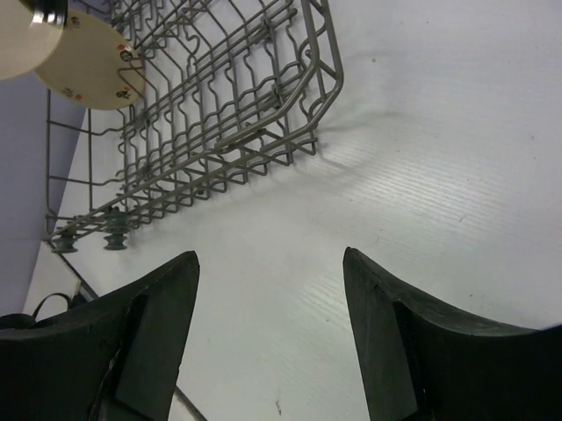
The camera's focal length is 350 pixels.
how much further forward from fingertips to the dish rack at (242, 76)
1. 432mm
2. 281mm
3. 662mm
Answer: 2.
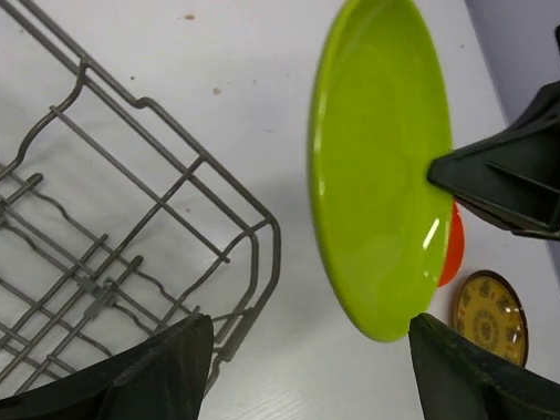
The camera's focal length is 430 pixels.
how much further forward from fingertips to the lime green plate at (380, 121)
1. 49mm
2. 104mm
3. 23mm
Answer: 2.
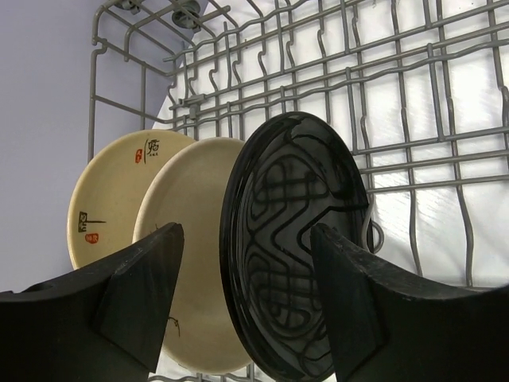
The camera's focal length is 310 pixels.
how much further forward from fingertips to the black plate at (296, 179)
1. 147mm
2. 14mm
3. 30mm
4. 67mm
Answer: 3.
